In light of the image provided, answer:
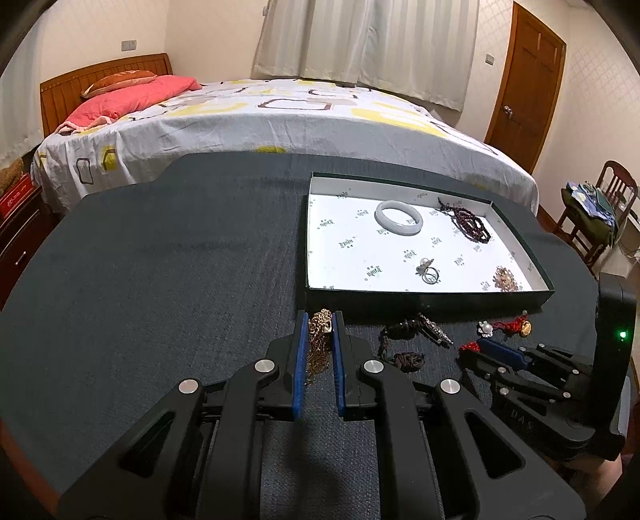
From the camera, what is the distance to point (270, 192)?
0.351m

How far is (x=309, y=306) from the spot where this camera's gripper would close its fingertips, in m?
0.074

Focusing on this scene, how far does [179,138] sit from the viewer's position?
0.519 meters

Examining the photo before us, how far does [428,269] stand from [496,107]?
7.612ft

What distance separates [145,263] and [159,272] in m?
0.028

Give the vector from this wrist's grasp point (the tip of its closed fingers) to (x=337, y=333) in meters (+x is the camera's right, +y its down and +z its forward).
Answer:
(0.007, -0.004, -0.031)

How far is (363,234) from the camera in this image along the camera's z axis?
298 mm

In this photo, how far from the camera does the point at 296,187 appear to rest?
1.204 ft

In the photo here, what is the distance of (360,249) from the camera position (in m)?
0.276

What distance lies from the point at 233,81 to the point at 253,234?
6.239 ft

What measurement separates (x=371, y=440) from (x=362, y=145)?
0.564 metres

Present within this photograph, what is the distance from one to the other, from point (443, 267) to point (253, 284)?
21.6 cm

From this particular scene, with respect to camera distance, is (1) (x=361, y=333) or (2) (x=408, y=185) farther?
(2) (x=408, y=185)

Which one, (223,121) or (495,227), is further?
(223,121)

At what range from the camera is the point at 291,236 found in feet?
0.929

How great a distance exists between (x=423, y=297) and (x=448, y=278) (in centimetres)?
8.7

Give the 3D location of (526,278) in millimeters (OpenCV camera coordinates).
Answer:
(308, 30, 272)

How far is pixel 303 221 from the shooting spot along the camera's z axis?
0.306 m

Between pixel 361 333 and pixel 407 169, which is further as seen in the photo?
pixel 407 169

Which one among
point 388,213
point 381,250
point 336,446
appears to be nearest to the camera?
point 336,446

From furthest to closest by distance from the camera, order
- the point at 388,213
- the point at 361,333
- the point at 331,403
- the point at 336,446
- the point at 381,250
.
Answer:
the point at 388,213 > the point at 381,250 > the point at 361,333 > the point at 331,403 > the point at 336,446

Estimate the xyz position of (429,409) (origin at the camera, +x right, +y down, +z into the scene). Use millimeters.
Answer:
(34, 47, 60)

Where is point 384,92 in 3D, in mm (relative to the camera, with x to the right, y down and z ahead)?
(490, -1265, 1522)

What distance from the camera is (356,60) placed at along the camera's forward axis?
4.437ft

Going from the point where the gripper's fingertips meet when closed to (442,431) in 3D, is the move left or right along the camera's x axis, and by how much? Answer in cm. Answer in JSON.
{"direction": "right", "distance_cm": 3.4}

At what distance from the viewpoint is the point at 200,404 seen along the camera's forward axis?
2.21 inches

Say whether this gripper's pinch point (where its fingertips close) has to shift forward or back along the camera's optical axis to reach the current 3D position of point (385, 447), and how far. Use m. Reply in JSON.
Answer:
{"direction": "back", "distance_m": 0.086}
